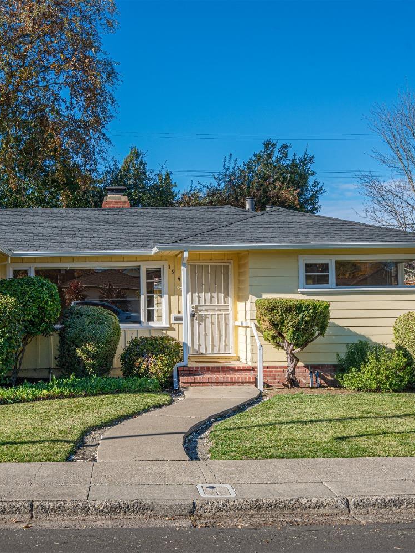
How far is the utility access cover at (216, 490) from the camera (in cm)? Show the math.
Edge pixels: (198, 490), (234, 491)
True size ~ 33.9 cm
Apparent size = sqrt((234 - 198)**2 + (491 - 490)**2) = 36 px
Focal length ~ 590 px
Depth = focal length * true size / apparent size = 590 * 33.9 / 36 = 555.6 cm
